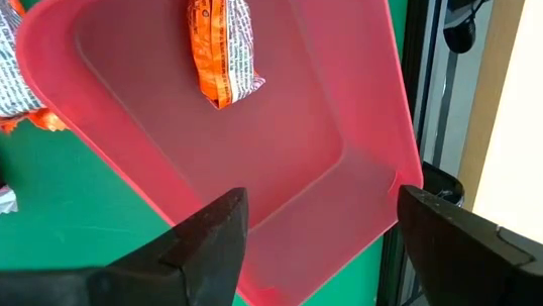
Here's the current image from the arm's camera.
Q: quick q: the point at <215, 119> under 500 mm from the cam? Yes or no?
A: yes
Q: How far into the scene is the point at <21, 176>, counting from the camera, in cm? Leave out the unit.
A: 16.1
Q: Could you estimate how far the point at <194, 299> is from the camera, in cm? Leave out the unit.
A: 6.3
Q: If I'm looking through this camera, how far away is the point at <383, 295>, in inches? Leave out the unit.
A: 14.3
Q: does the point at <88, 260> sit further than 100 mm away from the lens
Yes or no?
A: yes
